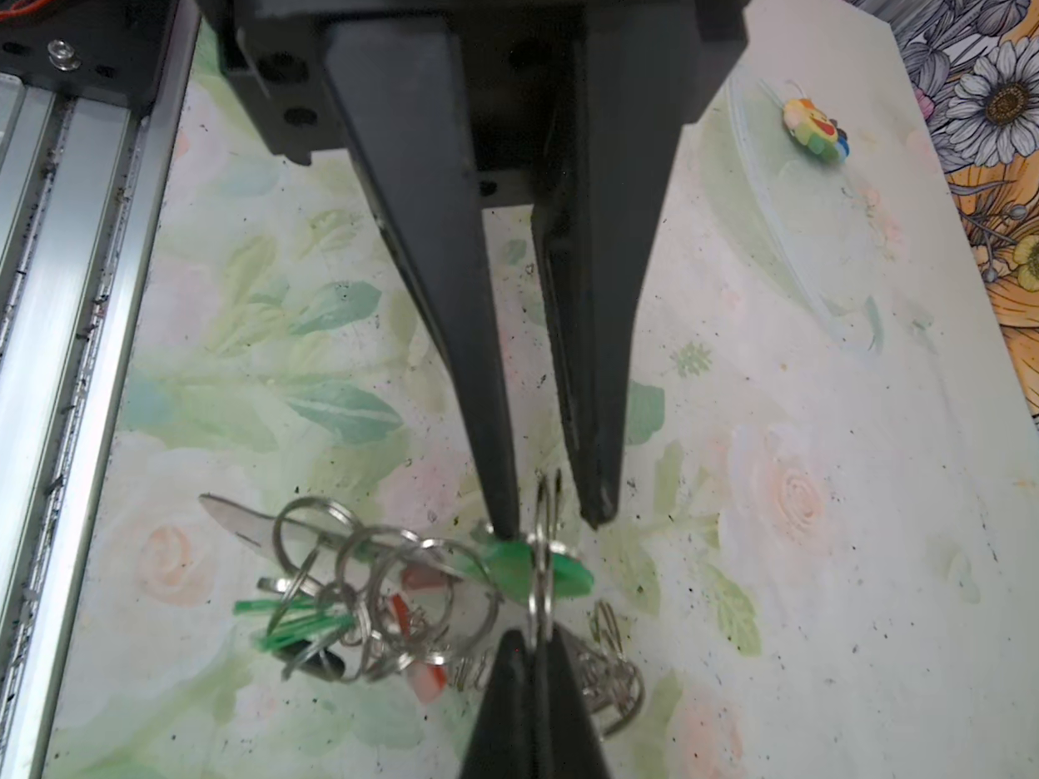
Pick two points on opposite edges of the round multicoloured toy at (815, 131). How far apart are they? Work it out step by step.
Real span ≈ 7.0 cm
Edge pixels: (784, 106), (846, 156)
Span in pixels = √((846 - 784)² + (156 - 106)²) = 80 px
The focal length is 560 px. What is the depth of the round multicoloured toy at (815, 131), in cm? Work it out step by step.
Distance from the camera = focal length · real span / span in pixels = 560 · 7.0 / 80 = 49.0 cm
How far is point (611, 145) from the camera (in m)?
0.092
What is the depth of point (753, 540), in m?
0.344
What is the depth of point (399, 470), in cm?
27.1
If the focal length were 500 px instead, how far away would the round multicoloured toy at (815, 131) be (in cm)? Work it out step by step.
Distance from the camera = focal length · real span / span in pixels = 500 · 7.0 / 80 = 43.8 cm
